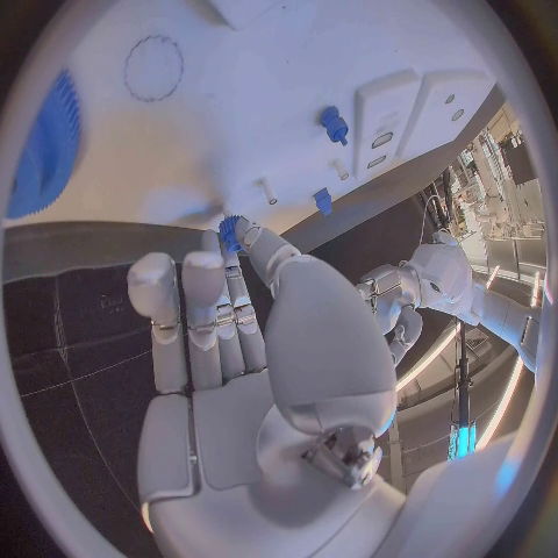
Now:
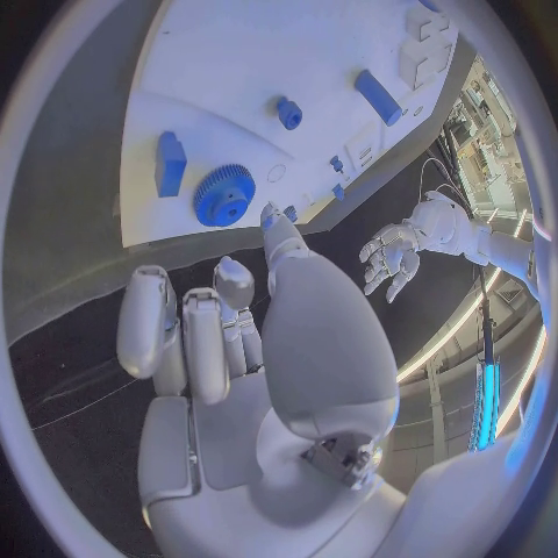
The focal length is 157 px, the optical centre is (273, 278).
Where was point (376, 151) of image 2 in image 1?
[392, 151]
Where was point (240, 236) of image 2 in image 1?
[134, 239]
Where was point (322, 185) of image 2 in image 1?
[298, 176]
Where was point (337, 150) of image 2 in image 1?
[341, 94]
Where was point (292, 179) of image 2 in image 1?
[222, 119]
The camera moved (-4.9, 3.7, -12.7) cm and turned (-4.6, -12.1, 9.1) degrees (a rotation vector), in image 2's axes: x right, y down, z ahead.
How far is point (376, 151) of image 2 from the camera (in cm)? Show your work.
Same point in image 1: (392, 151)
Lens distortion: too large to triangulate
Depth ≈ 21.4 cm
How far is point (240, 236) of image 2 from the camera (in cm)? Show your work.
Same point in image 1: (134, 239)
Lens distortion: too large to triangulate
Depth ≈ 25.9 cm
